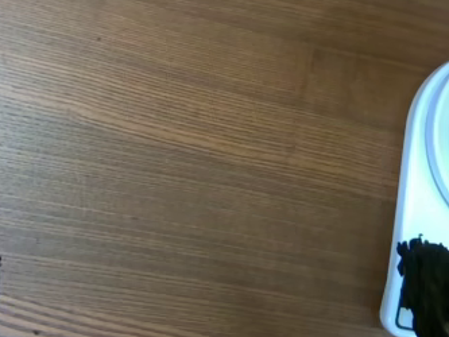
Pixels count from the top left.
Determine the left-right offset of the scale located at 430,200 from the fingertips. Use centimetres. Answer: right 16 cm
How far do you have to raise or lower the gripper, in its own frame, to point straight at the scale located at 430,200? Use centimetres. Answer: down 12 cm
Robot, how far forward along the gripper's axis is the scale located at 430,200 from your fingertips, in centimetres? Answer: around 18 cm
